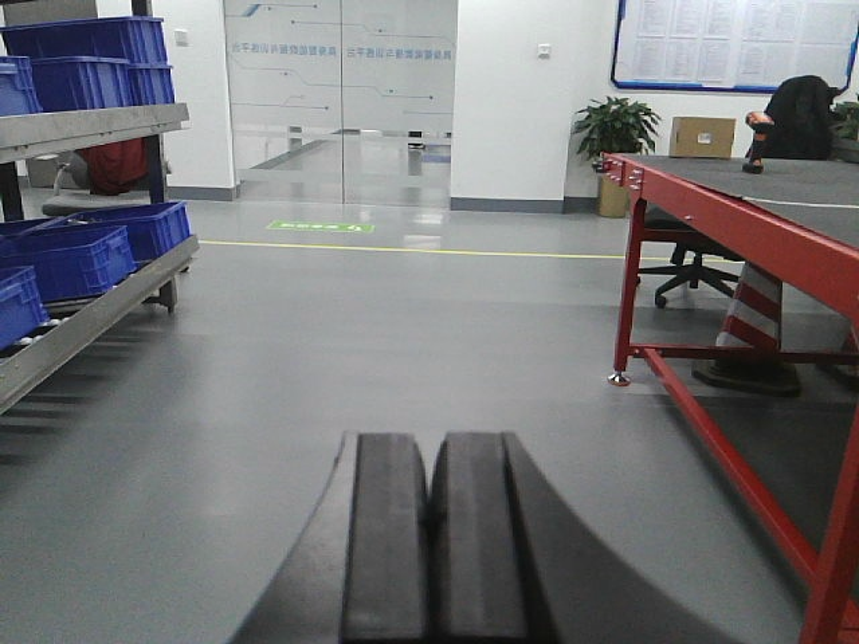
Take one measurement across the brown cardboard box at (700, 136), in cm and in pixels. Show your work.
Real size ≈ 23.7 cm
Endpoints: (672, 136), (734, 138)
Size in pixels = √((734 - 672)² + (138 - 136)²) = 62 px
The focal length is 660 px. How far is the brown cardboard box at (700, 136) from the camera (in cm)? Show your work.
Distance = focal length · real size / size in pixels = 660 · 23.7 / 62 = 252.3 cm
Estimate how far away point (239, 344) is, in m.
2.629
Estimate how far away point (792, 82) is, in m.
3.146
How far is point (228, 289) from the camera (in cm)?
330.4
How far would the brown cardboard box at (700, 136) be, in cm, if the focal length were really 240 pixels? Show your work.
Distance = focal length · real size / size in pixels = 240 · 23.7 / 62 = 91.7 cm
